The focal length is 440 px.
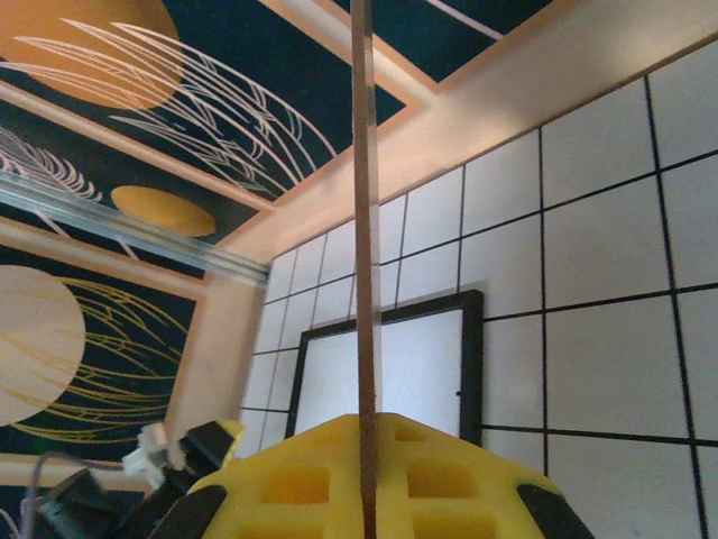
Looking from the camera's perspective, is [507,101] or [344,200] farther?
[344,200]

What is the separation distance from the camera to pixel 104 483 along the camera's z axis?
72.8 cm

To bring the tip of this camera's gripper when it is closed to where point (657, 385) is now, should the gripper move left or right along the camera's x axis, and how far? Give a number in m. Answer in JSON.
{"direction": "right", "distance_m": 0.202}

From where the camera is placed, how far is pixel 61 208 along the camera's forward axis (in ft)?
2.496

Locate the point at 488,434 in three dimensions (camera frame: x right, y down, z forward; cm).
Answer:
(11.5, 14.2, 39.2)

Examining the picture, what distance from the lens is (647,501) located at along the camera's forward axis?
284 millimetres

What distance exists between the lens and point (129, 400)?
0.778 m

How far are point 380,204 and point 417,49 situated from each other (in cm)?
27.6

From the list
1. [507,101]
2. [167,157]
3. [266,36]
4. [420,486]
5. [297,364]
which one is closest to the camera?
[420,486]

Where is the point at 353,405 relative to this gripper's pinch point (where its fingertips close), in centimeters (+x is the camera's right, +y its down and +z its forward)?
(-0.8, 13.0, 46.1)

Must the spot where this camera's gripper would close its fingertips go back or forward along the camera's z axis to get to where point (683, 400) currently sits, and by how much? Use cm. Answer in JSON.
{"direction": "forward", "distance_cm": 19.2}

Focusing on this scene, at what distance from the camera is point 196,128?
1.791 ft

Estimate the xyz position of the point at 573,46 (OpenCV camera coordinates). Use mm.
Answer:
(181, -191, 369)

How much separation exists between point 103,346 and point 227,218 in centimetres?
31.3

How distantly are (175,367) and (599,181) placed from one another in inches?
30.06

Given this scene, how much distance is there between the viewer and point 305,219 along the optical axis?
732mm

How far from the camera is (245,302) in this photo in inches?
37.31

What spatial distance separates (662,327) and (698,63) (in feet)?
0.698

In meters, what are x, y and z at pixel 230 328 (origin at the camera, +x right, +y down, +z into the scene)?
(-0.265, 0.112, 0.917)

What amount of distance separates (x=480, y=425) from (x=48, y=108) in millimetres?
617

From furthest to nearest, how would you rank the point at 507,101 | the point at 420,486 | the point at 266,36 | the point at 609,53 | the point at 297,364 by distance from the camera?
the point at 297,364, the point at 507,101, the point at 266,36, the point at 609,53, the point at 420,486

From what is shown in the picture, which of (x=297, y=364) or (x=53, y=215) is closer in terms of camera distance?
(x=297, y=364)

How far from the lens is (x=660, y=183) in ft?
1.117

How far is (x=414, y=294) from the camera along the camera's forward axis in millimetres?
530

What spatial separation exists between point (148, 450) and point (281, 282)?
0.386 m

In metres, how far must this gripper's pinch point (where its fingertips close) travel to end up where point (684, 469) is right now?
0.284

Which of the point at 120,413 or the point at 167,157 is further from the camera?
the point at 120,413
